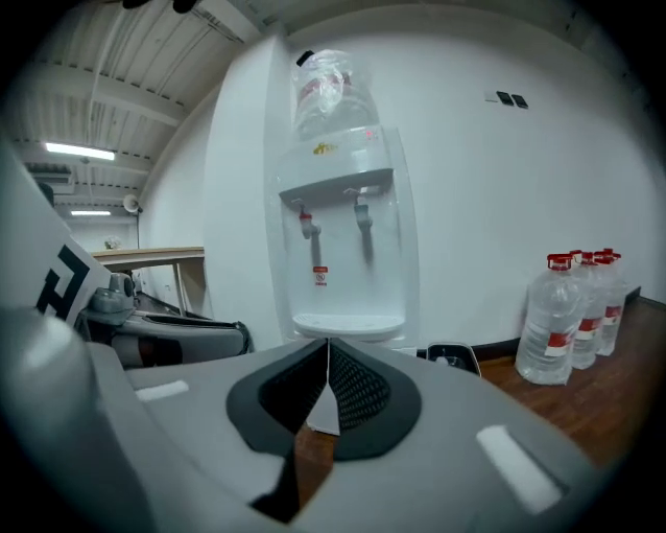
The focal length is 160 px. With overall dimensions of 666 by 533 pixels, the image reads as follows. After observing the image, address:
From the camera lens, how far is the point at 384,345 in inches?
11.14

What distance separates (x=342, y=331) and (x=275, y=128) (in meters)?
0.897

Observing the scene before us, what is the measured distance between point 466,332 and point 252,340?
961 mm

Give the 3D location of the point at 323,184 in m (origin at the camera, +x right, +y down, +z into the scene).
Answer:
(-0.019, -0.159, 0.281)

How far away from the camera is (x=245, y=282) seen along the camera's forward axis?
2.042ft

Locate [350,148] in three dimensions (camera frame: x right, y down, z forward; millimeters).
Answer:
(33, -221, 252)

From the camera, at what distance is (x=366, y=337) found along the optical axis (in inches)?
10.77

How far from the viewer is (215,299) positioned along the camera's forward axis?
725 mm

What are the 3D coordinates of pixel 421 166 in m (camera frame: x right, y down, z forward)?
(0.373, -0.417, 0.541)

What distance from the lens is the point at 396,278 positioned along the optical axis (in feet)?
0.908

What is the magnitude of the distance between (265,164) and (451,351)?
1035mm

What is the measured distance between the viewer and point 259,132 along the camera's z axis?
528 mm

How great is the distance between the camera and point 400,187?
9.68 inches

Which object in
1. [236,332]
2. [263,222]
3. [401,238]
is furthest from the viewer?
[263,222]

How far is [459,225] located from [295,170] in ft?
2.076

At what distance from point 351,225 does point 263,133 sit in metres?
0.640

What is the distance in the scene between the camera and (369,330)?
0.266 metres

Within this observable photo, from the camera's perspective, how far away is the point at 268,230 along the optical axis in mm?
569

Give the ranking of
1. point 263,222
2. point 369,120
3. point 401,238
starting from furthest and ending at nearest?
point 263,222 → point 369,120 → point 401,238

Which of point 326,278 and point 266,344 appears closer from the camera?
point 326,278

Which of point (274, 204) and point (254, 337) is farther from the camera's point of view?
point (254, 337)

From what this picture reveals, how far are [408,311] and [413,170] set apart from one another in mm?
599
